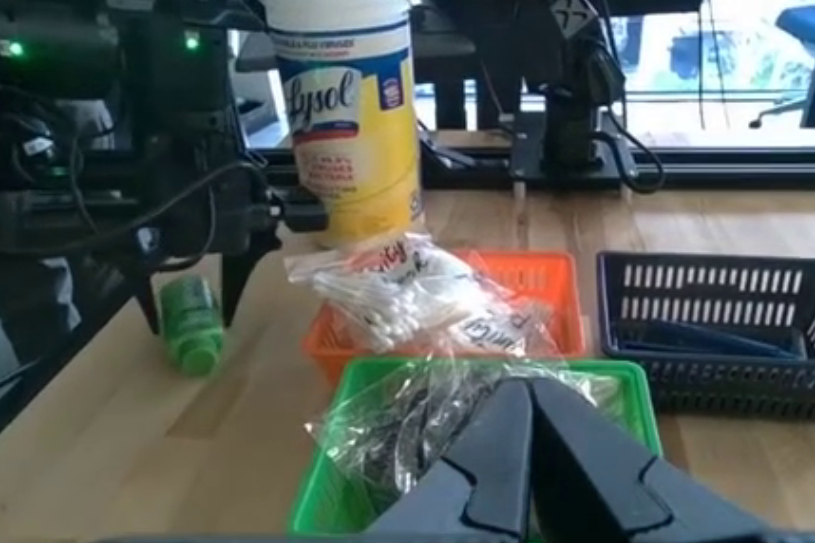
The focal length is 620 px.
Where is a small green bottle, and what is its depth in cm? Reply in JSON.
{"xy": [192, 327], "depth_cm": 41.2}
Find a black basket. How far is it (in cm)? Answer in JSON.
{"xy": [779, 302], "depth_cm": 41.3}
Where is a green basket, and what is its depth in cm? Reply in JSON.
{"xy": [333, 511], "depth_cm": 27.1}
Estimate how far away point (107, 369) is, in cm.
41.5
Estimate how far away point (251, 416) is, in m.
0.374
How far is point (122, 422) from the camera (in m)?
0.372
